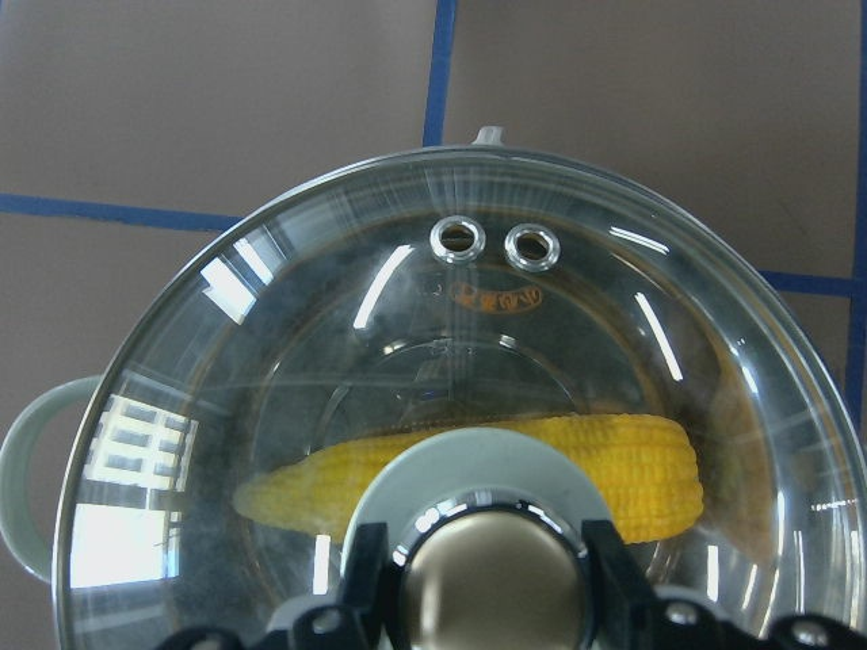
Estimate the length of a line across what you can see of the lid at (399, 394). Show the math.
Physical size ≈ 22.5 cm
Edges: (94, 402), (832, 384)
Apparent size = √((832 - 94)² + (402 - 384)²) = 738 px
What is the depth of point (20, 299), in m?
0.324
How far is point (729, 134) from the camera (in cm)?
34.2
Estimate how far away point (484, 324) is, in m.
0.228
